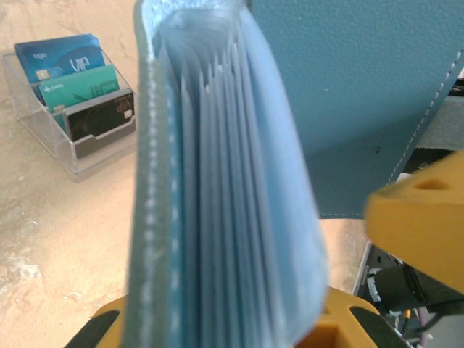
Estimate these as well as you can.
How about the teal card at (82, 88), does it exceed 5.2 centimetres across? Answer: No.
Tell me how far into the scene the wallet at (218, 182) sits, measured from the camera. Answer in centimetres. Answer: 5.4 centimetres.
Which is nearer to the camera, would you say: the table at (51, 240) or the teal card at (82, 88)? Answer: The table.
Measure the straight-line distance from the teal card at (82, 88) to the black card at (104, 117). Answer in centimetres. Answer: 3.6 centimetres.
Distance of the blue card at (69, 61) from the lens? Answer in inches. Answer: 11.7 inches.
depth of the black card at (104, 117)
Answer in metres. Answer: 0.304 metres.
